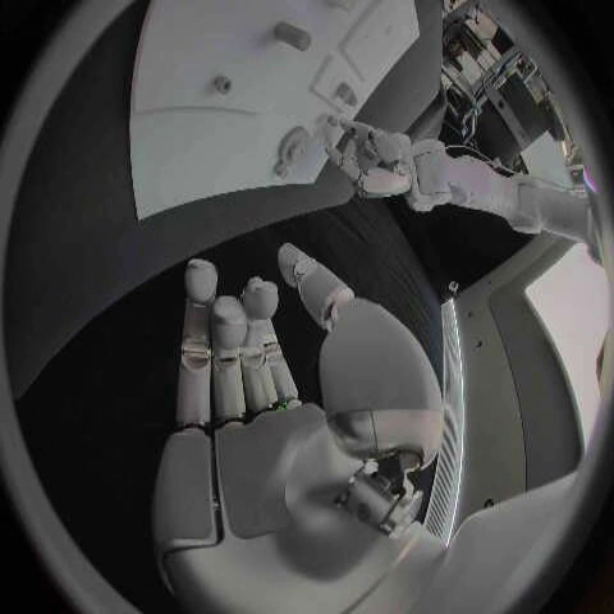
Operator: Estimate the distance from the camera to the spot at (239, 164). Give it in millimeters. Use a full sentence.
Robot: Seen from the camera, the spot at (239, 164) lies at a depth of 199 mm.
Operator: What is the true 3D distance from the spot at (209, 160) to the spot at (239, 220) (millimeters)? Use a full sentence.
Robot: The 3D distance between the spot at (209, 160) and the spot at (239, 220) comes to 152 mm.
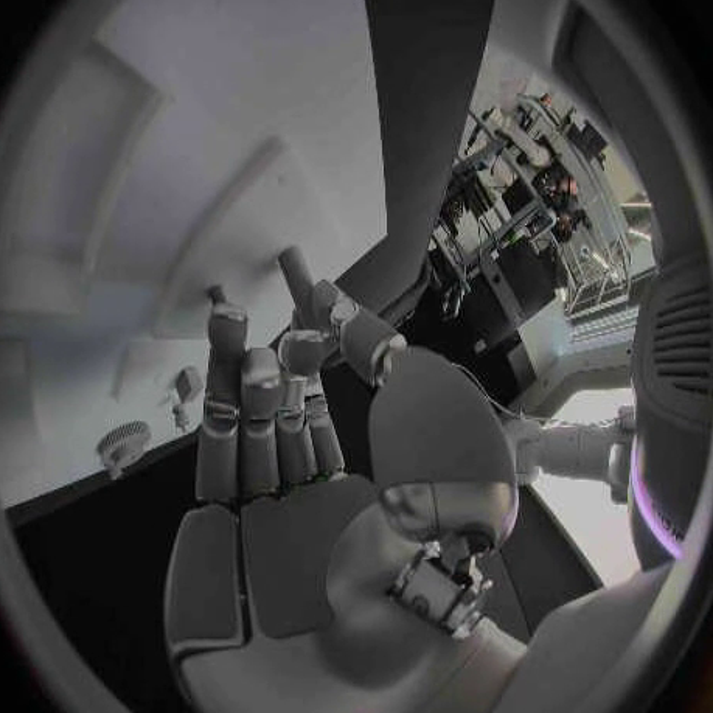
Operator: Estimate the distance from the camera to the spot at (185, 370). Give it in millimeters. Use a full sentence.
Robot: Seen from the camera, the spot at (185, 370) lies at a depth of 135 mm.
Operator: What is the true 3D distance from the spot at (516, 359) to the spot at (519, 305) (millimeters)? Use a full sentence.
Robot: The 3D distance between the spot at (516, 359) and the spot at (519, 305) comes to 2822 mm.
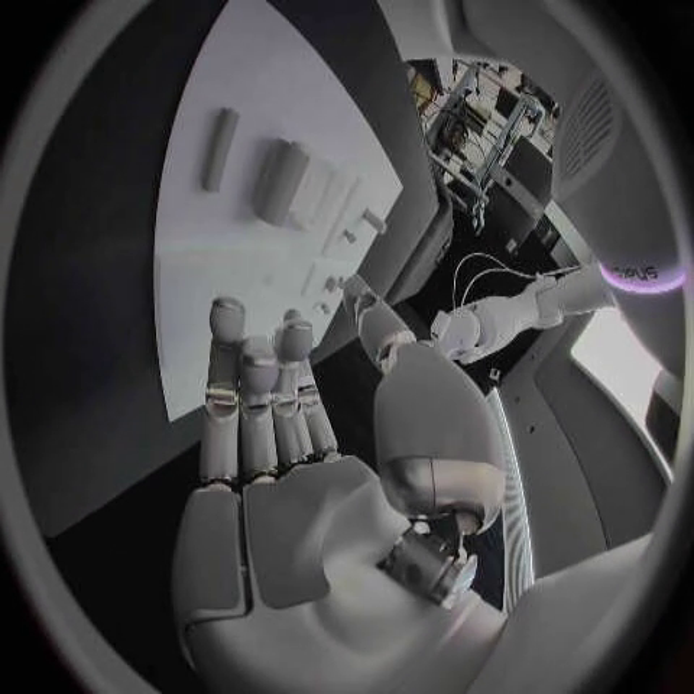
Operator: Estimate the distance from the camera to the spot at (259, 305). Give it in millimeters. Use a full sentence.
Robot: Seen from the camera, the spot at (259, 305) lies at a depth of 241 mm.
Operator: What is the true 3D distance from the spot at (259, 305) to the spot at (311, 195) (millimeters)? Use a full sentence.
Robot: The 3D distance between the spot at (259, 305) and the spot at (311, 195) comes to 127 mm.
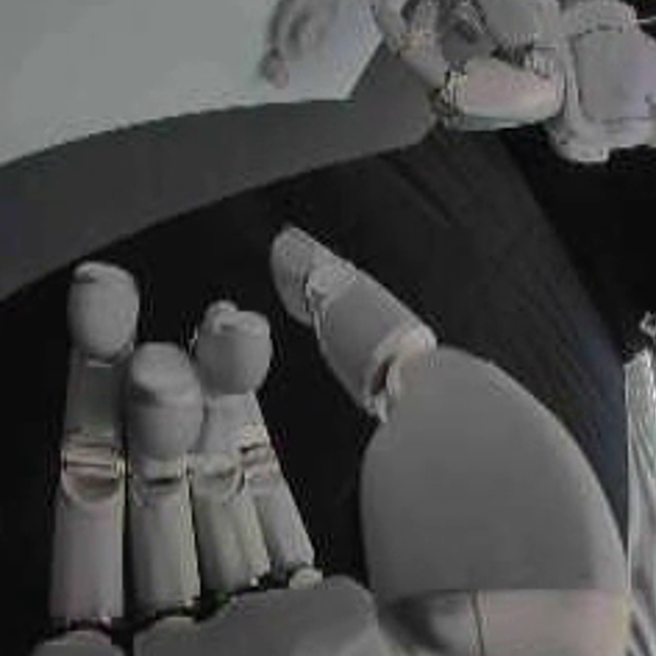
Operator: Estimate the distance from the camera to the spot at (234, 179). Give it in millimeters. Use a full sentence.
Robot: Seen from the camera, the spot at (234, 179) lies at a depth of 381 mm.
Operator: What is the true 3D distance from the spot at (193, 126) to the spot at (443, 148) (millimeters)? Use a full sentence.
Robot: The 3D distance between the spot at (193, 126) and the spot at (443, 148) comes to 1948 mm.
